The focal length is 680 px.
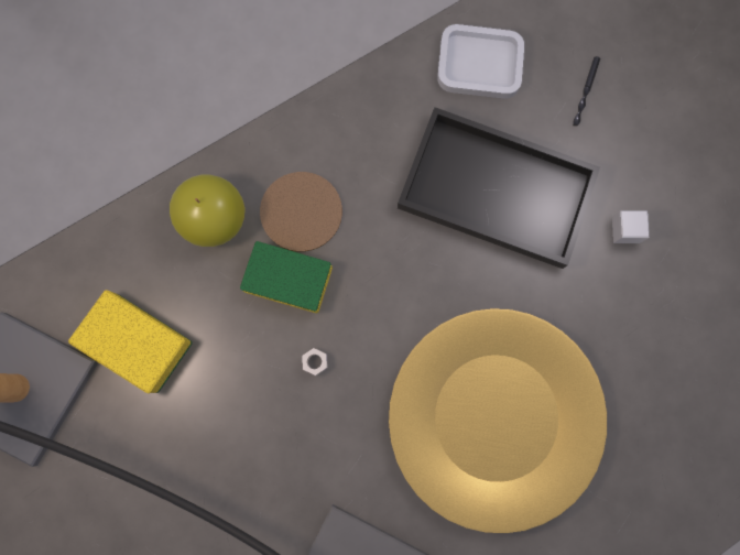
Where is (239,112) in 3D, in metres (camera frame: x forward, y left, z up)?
(1.735, 0.327, 0.415)

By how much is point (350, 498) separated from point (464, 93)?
1.583 ft

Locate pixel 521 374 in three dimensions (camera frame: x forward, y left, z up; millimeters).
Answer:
(747, -169, -109)

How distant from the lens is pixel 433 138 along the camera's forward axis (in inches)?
31.33

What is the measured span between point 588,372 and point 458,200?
243 millimetres

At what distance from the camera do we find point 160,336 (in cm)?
73.4

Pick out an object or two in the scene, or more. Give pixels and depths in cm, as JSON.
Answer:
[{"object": "sponge", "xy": [130, 343], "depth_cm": 73.3}, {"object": "tray", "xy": [499, 188], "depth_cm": 78.4}]

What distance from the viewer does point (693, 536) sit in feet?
2.359

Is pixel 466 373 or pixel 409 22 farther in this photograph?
pixel 409 22

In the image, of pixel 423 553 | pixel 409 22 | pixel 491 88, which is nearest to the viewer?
pixel 423 553

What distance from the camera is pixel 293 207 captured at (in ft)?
2.571

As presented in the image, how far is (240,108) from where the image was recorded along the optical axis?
68.39 inches

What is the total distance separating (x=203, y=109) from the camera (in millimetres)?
1738

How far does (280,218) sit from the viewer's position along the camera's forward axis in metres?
0.782

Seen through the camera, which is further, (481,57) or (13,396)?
(481,57)

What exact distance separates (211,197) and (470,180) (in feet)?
0.955

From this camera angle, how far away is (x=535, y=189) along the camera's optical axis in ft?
2.570

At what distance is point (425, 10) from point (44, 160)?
102.9 cm
